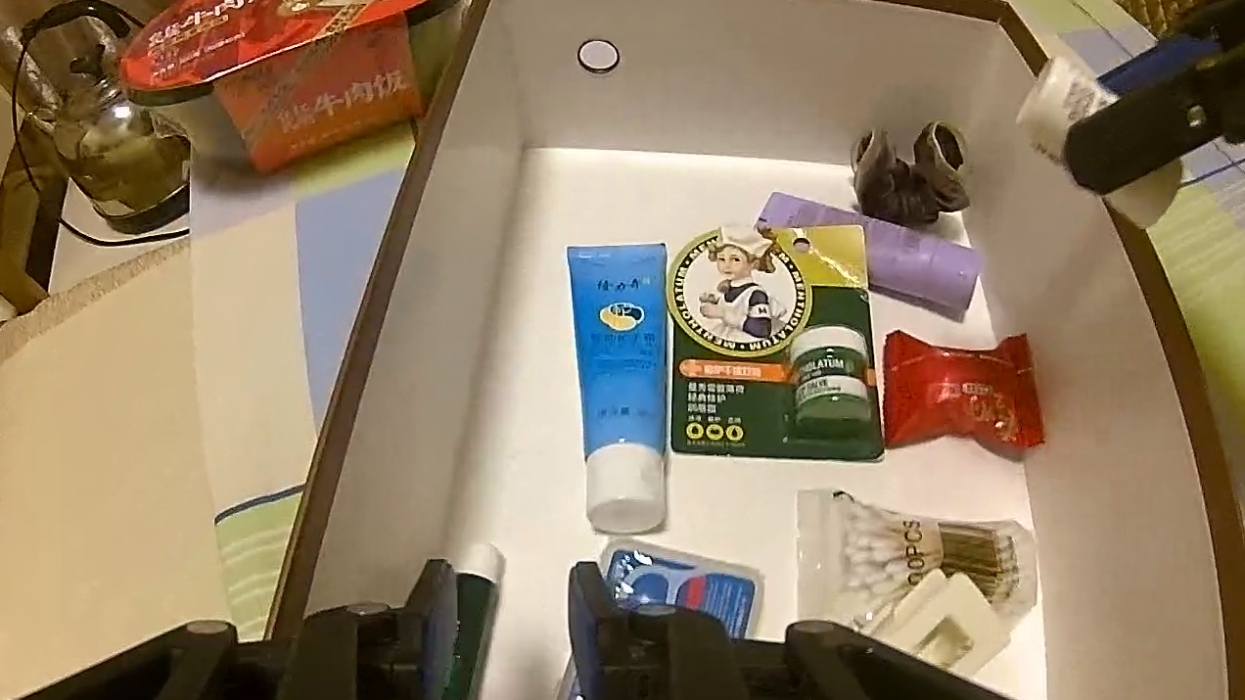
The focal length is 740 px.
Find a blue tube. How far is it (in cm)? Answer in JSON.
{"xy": [620, 363], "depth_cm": 27.5}
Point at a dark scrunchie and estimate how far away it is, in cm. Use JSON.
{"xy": [905, 174], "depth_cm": 30.3}
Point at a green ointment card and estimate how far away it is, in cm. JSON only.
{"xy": [776, 344], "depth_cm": 29.1}
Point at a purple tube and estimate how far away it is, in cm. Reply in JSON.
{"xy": [913, 256], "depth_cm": 28.4}
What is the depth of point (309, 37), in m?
0.306
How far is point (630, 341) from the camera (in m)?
0.285
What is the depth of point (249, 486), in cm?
29.5
